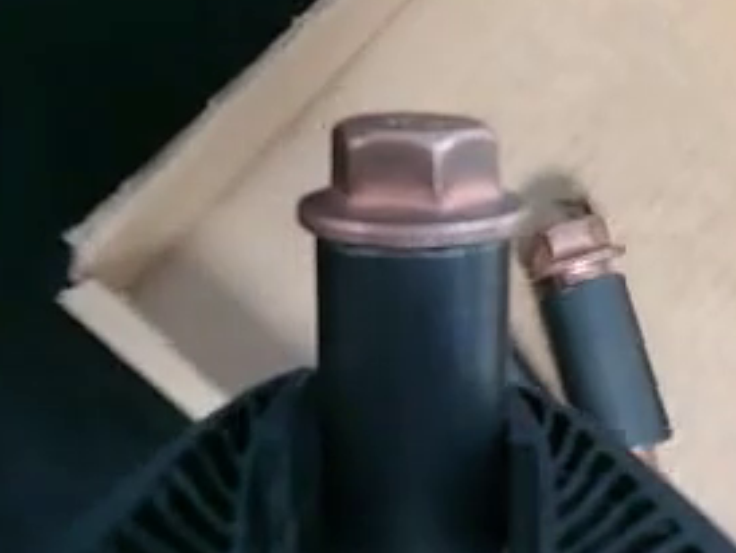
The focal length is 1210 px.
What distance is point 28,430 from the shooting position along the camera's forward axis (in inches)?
9.32

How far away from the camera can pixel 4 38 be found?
250mm

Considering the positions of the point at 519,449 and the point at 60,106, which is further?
the point at 60,106

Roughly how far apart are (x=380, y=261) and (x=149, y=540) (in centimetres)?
3.4

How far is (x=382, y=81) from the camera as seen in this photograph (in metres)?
0.259

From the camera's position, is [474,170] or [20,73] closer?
[474,170]

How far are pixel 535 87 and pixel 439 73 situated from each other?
0.87 inches

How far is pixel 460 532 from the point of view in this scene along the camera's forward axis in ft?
0.419

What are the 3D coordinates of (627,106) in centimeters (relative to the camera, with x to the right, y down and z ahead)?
(5.8, -3.8, 26.7)

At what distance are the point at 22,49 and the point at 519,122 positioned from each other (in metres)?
0.104

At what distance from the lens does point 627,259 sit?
0.851 ft

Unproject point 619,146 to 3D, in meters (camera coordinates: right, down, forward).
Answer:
(0.056, -0.029, 0.264)

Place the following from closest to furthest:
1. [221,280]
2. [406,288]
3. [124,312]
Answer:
[406,288] → [124,312] → [221,280]

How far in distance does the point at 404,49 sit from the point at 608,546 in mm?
174

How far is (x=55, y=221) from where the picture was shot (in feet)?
0.803

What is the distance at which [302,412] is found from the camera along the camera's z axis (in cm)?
12.8

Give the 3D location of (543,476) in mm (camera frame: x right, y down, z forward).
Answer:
(17, 20, 118)

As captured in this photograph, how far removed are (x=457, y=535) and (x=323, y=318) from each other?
27 millimetres

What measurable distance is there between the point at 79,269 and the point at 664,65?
5.47 inches

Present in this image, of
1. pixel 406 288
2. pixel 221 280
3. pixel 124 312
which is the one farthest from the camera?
pixel 221 280

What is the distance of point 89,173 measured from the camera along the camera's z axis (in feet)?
0.812

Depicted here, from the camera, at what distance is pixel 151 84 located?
0.253 metres
